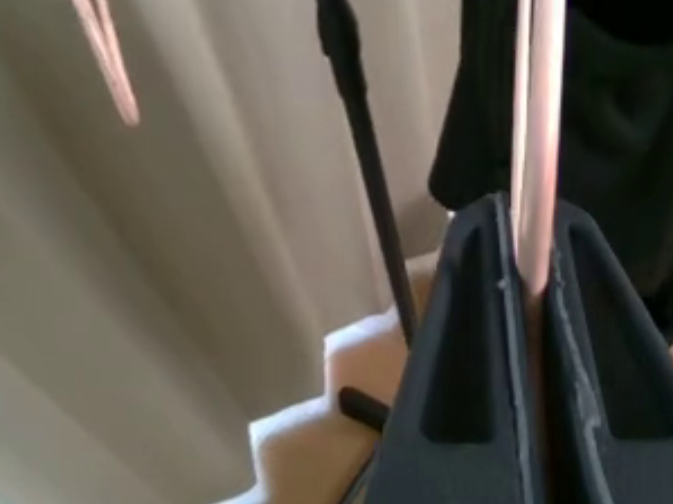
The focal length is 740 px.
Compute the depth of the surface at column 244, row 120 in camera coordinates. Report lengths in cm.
88.0 centimetres.
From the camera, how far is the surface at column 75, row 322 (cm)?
83.6 centimetres.
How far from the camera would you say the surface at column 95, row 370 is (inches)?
35.0 inches.
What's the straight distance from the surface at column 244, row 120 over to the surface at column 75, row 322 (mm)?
289 millimetres.
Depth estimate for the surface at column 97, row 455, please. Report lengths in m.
0.950 metres.
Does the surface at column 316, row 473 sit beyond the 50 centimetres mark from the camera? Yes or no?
Yes.
